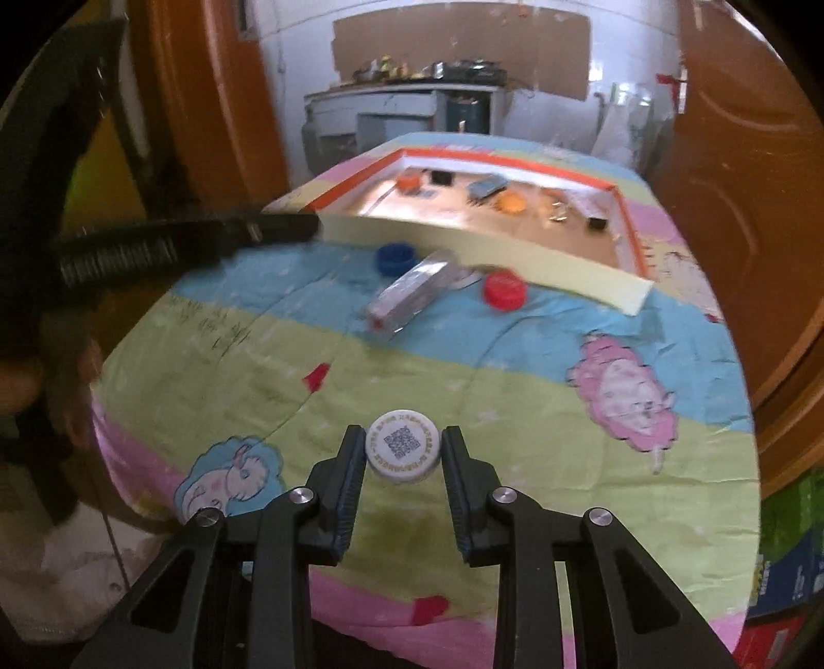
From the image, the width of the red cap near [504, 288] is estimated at 1.2 inches.
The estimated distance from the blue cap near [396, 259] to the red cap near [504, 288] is 3.4 inches.
